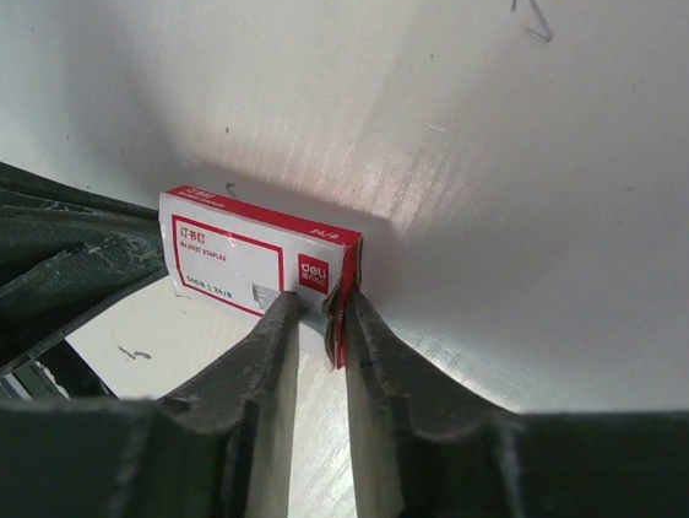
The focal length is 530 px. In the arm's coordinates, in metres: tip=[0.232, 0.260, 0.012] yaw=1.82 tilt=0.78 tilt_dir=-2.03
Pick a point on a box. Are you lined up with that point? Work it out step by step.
Box: at (245, 252)
Where the gripper would land if lowered vertically: (321, 301)
Gap right in the picture ≈ -0.022 m
Gap up in the picture ≈ 0.012 m
Picture right, in the arm's axes = (cos(yaw), sin(yaw)) = (cos(1.82), sin(1.82)) = (-0.247, 0.969)
Picture up, in the arm's axes = (-sin(yaw), cos(yaw)) = (-0.969, -0.247)
Move = gap right × picture right + gap up × picture up = -0.022 × (-0.247, 0.969) + 0.012 × (-0.969, -0.247) = (-0.006, -0.024) m
Goal = tip + move = (0.232, 0.260) + (-0.006, -0.024) = (0.226, 0.236) m
Length of the move = √((-0.006)² + (-0.024)²) = 0.025 m
Lined up (within 0.02 m)? 0.025 ≥ 0.02, so no
